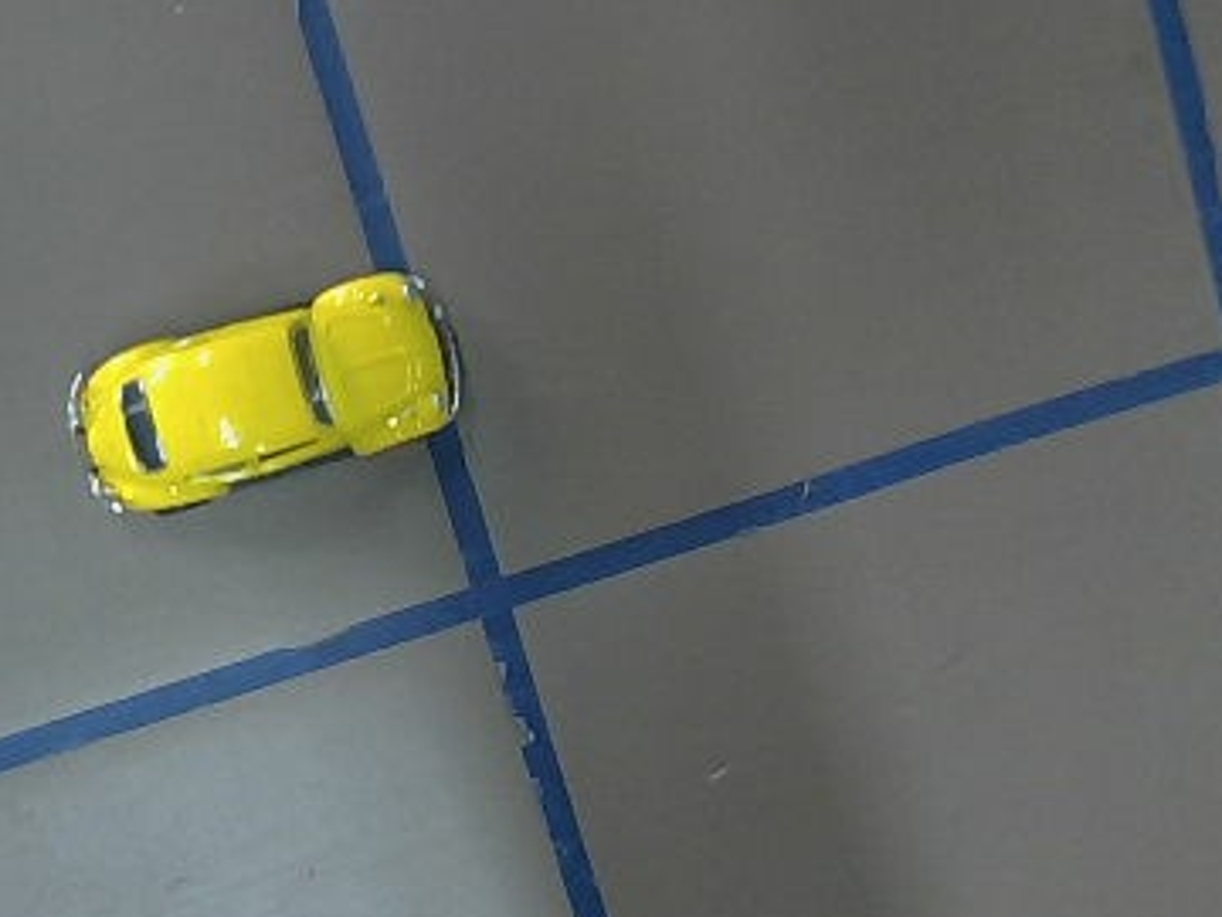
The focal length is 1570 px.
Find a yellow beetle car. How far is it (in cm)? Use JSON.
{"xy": [351, 371], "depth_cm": 44.4}
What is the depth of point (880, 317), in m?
0.47
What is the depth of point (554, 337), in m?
0.47
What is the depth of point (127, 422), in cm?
44.3
